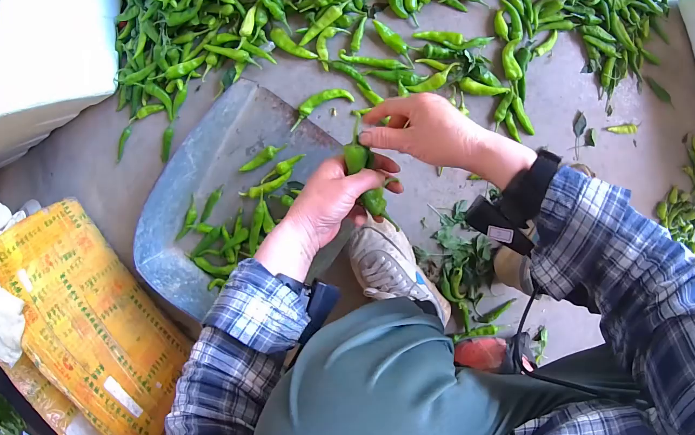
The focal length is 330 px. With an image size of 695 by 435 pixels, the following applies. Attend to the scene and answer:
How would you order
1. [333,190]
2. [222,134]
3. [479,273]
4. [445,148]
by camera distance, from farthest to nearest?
[479,273]
[222,134]
[333,190]
[445,148]

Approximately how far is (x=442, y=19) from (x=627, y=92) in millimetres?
362

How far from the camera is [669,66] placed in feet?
1.204

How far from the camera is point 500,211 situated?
0.280 meters

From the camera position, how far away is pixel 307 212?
319 millimetres

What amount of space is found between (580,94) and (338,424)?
57.4 centimetres

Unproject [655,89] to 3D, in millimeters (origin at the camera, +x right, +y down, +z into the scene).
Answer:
(552, -281, 388)

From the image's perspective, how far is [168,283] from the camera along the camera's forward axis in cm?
45.8

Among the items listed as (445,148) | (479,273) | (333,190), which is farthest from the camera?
(479,273)

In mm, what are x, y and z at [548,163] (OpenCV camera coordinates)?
(163, -51, 237)

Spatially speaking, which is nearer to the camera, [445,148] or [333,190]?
[445,148]

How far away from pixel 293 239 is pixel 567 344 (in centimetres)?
65.9

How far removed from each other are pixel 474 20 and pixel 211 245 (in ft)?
1.774

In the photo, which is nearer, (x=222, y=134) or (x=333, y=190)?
(x=333, y=190)

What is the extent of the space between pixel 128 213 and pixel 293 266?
1.478ft

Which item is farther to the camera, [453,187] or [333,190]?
[453,187]

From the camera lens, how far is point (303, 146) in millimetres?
479

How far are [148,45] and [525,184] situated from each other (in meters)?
0.566

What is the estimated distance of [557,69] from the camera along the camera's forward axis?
41.8cm

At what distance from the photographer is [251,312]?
0.265 meters

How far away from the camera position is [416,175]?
1.613ft

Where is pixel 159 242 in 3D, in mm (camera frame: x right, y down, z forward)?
(-321, 29, 496)

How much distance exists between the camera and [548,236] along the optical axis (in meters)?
0.240
